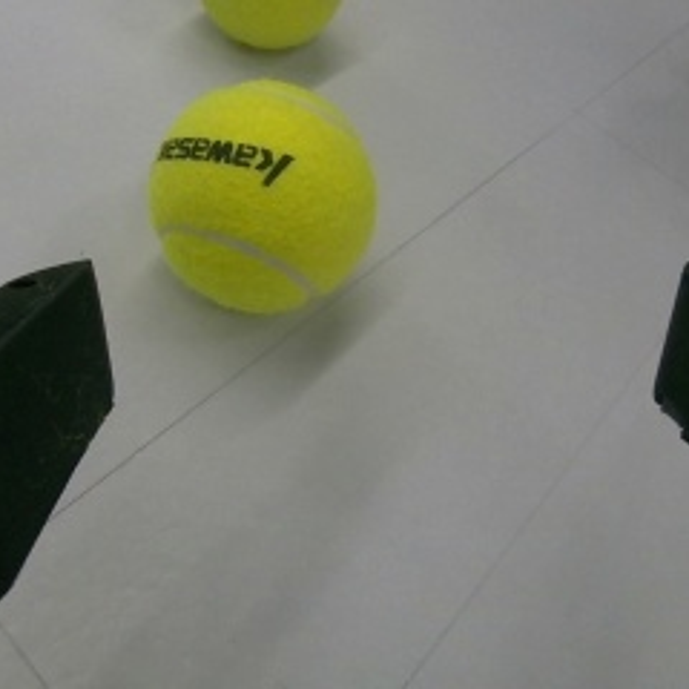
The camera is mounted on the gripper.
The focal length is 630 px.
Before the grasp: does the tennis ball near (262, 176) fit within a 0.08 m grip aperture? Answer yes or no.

yes

